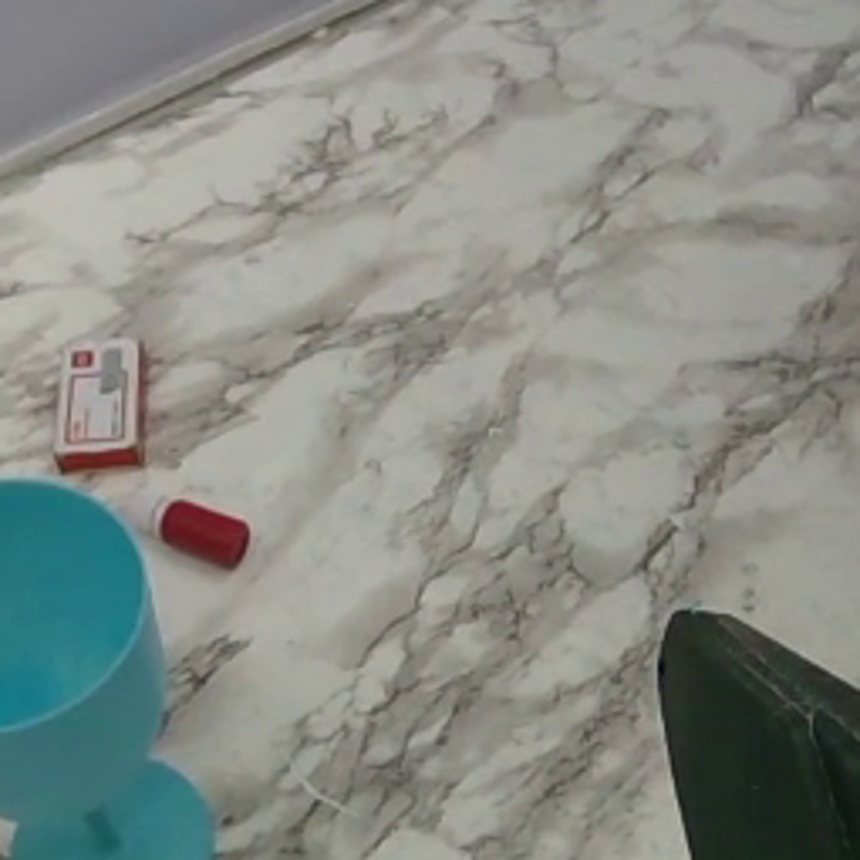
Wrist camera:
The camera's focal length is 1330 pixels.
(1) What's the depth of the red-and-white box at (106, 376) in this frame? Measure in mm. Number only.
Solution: 612
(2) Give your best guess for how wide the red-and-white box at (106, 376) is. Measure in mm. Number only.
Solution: 39
